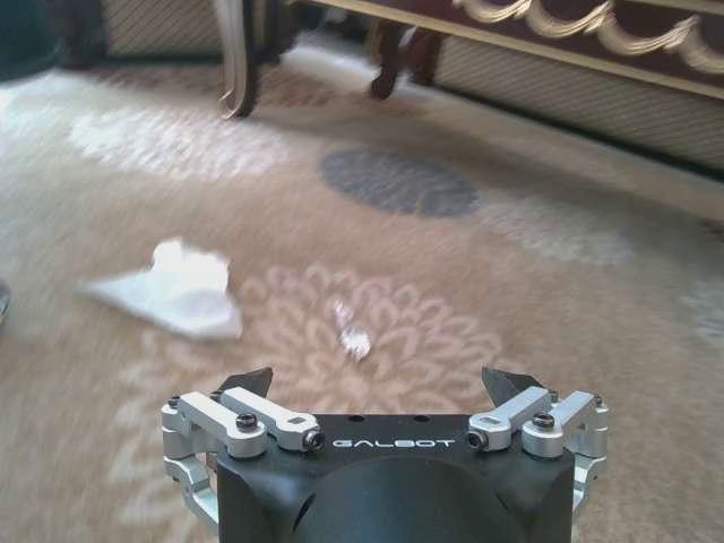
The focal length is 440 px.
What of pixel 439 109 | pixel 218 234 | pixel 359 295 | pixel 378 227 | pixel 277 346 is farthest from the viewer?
pixel 439 109

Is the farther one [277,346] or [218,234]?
[218,234]

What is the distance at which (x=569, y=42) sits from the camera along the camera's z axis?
0.660 meters

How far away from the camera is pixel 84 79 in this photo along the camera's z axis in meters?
1.183

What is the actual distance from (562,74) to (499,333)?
1.491 m

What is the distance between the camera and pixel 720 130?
4.818ft

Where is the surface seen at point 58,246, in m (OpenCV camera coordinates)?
(-0.385, -0.038, 0.568)

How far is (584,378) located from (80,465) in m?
0.527

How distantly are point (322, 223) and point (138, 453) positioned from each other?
1.529 feet

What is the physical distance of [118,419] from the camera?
381 mm

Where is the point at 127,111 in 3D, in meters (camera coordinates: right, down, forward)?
(-0.538, -0.386, 1.034)

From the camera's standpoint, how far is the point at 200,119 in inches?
42.70

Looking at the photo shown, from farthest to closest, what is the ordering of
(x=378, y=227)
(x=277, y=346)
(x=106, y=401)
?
(x=378, y=227), (x=277, y=346), (x=106, y=401)

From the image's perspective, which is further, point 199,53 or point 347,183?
point 199,53

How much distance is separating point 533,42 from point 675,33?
18.6cm

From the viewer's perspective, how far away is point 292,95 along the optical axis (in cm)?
144.2

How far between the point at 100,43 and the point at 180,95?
0.285 meters

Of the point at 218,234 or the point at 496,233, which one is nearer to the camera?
the point at 218,234

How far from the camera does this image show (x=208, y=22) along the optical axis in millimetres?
1478

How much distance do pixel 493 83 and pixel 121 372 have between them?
1815mm

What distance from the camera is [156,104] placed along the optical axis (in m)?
1.115

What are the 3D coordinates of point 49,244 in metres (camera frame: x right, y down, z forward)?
(-0.396, -0.039, 0.567)

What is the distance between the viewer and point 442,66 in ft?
6.176
